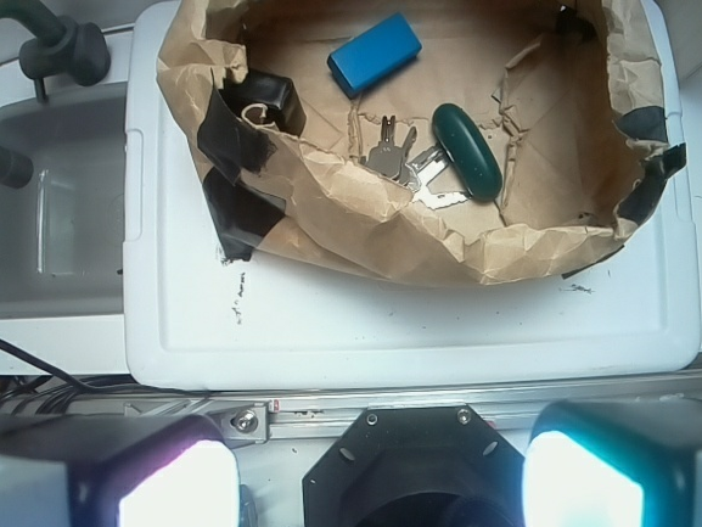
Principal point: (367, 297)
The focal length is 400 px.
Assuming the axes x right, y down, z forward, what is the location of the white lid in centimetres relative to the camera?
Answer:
(3.9, 2.2, 28.0)
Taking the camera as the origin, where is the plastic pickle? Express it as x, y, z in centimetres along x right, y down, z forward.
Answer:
(6.8, -9.9, 26.5)
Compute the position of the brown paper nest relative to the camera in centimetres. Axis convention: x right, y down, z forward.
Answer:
(-0.1, -2.9, 18.1)
